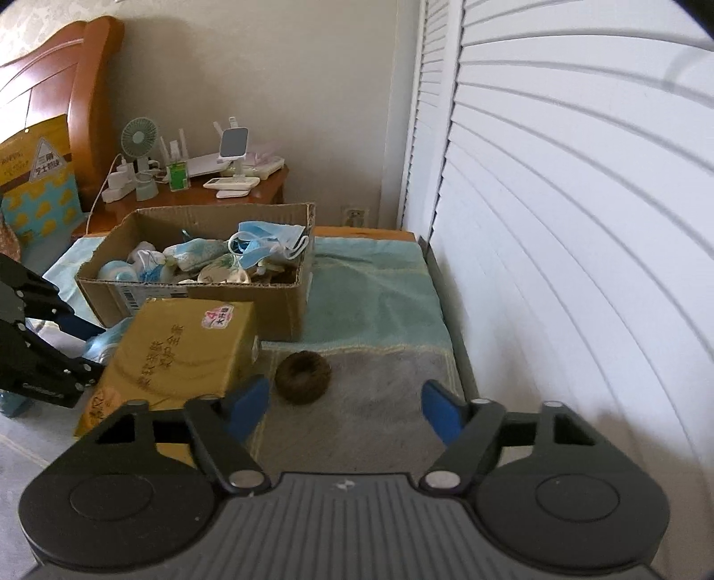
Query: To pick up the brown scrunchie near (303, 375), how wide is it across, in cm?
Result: 4.3cm
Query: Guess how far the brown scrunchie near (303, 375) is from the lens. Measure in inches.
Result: 9.7in
